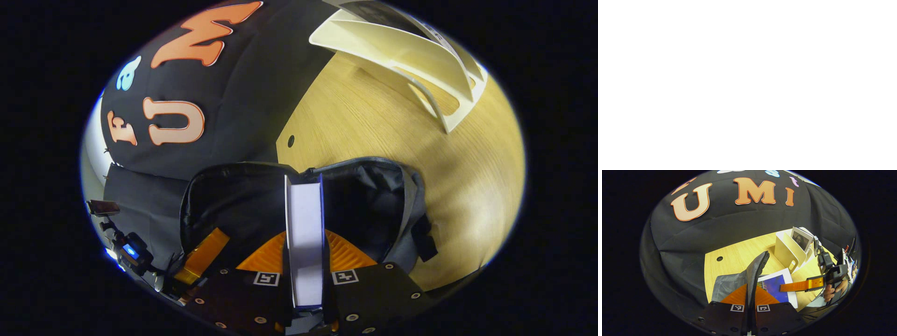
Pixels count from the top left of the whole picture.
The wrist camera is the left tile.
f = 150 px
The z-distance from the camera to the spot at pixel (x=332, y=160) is 38cm.
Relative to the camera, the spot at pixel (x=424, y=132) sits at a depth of 17cm.
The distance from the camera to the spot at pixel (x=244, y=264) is 8cm.
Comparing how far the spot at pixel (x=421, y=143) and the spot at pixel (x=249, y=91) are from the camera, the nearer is the spot at pixel (x=421, y=143).
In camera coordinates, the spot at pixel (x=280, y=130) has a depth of 71cm.
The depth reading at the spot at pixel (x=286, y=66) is 42cm.
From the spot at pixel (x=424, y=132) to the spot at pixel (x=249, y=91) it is 57cm.
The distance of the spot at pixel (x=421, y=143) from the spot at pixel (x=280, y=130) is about 63cm.
